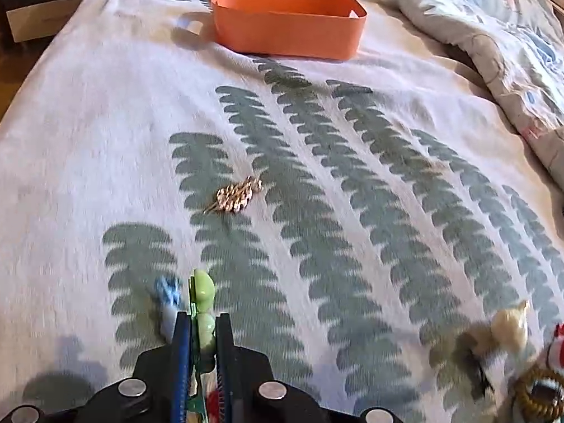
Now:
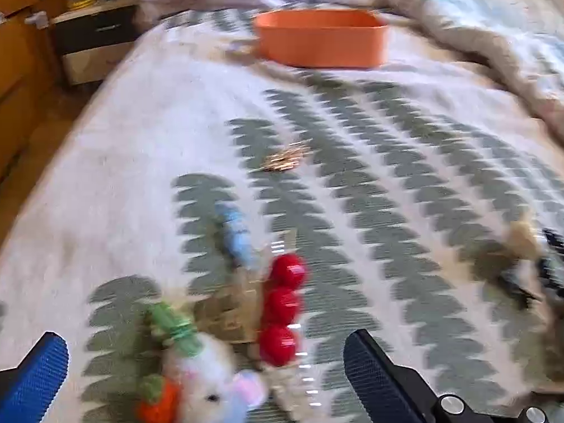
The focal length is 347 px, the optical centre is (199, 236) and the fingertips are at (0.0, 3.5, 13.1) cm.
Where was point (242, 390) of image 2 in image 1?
out of view
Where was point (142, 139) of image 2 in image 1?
[69, 166]
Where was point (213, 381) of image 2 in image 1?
out of view
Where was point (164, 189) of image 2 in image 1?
[92, 247]
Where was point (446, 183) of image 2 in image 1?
[418, 235]
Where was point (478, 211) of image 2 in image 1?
[449, 276]
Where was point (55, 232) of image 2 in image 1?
out of view
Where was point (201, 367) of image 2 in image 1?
out of view
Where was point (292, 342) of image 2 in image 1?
out of view
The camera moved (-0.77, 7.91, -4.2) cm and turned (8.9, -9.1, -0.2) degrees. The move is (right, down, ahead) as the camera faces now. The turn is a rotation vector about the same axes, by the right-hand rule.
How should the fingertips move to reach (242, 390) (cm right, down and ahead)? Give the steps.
Match in image 1: out of view, so can't triangulate
Estimated depth ≈ 14.1 cm
Right of the camera ≈ 1.9 cm
Down from the camera ≈ 6.8 cm
From the fingertips = (right, down, depth) - fingertips = (1.9, 6.8, 14.1) - (0.0, 3.5, 13.1) = (1.9, 3.3, 1.0) cm
Is that point where the fingertips would close? no
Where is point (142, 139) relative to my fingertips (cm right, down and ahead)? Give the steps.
Match in image 1: (69, 166)
Lens distortion: small
Corrected for the turn = (69, 166) rotated by (-8.9, 9.1, 0.2) degrees = (131, 222)
Shift in y = 222 - 139 = 83 px
Pixels from centre = 222 - 236 = -14 px
Depth = (focal length * move down - pixels from centre * move ahead) / shift = (347 * 7.91 - (-14) * (-4.2)) / 83 = (2744.77 - 58.8) / 83 = 2685.97 / 83 = 32.4 cm
Right of the camera ≈ -5.4 cm
Down from the camera ≈ -9.4 cm
From the fingertips = (right, down, depth) - fingertips = (-5.4, -9.4, 32.4) - (0.0, 3.5, 13.1) = (-5.4, -12.9, 19.3) cm
Is that point where the fingertips would close? no
